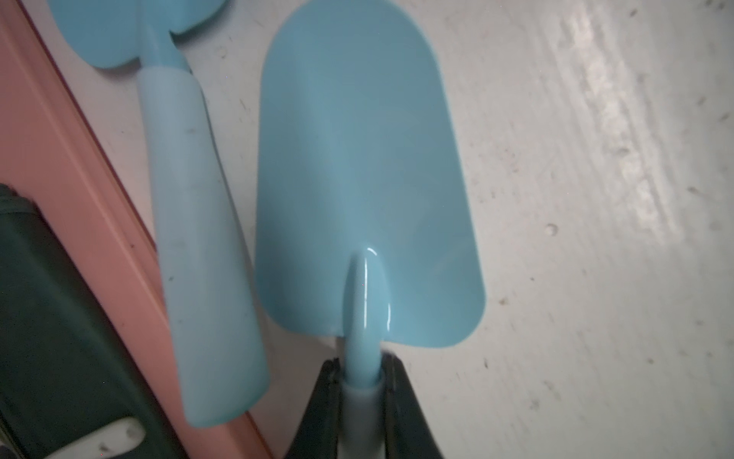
### How far back from the lens is point <424, 24>?
Looks like 7.2 cm.

### Pick the farther one: point <291, 352> or point <481, 188>.
My answer is point <291, 352>.

### Point <224, 148> is it farther from camera than point <528, 148>?
yes

### what is distance of point <247, 20> to the camera
That's 8.2 cm.

### How far away does point <301, 267> sit from the point where this was shot?
It's about 9.2 cm away.

